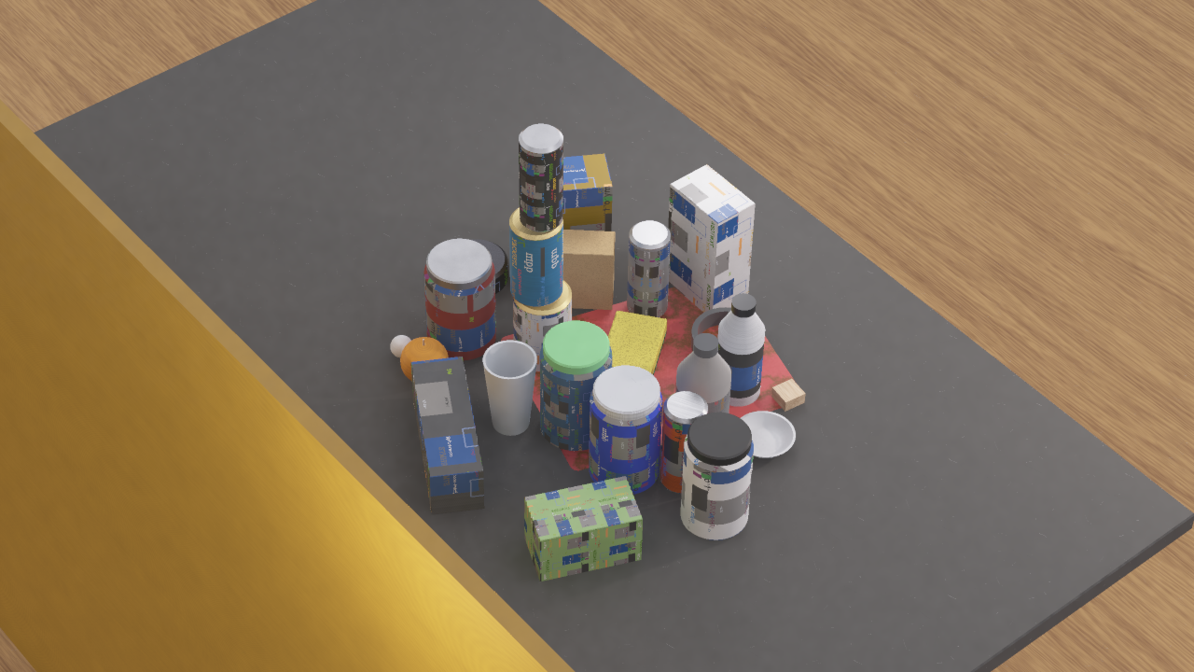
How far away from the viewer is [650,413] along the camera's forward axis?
3055 mm

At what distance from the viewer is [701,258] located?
3310 millimetres

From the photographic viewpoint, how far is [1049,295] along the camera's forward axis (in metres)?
4.632

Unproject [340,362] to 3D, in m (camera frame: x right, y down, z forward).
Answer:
(-0.327, 0.034, 3.296)

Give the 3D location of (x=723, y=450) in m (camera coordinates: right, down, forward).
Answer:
(0.147, 0.133, 2.999)

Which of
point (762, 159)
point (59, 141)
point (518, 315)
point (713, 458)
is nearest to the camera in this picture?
point (713, 458)

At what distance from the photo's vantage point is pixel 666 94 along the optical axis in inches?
197.25

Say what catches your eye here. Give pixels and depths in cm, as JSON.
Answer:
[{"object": "block", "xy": [788, 395], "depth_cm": 324.3}]

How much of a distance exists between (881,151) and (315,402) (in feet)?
6.328

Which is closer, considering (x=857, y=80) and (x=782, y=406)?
(x=782, y=406)

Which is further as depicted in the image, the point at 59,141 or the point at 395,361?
the point at 59,141

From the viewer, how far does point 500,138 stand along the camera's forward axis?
11.831 feet

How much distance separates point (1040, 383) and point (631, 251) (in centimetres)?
141.0

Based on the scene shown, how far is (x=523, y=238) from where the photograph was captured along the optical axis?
10.272 feet

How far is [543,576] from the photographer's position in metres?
3.041

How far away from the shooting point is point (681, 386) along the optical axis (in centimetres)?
310.9

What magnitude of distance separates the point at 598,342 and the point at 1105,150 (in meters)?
2.070

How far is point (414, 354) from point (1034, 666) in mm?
1318
